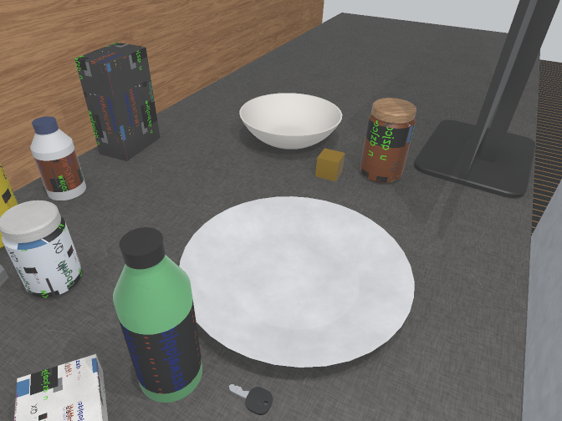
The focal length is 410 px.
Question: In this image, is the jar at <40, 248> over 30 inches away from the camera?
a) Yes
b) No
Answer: b

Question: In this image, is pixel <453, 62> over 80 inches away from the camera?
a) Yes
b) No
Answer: b

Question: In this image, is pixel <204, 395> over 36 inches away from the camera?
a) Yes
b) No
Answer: b

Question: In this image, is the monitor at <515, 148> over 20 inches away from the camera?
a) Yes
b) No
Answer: a

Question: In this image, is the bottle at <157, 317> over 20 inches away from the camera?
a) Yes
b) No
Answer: b

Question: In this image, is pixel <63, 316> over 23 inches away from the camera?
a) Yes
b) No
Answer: b

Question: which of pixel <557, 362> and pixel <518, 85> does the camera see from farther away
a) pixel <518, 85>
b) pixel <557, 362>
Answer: b

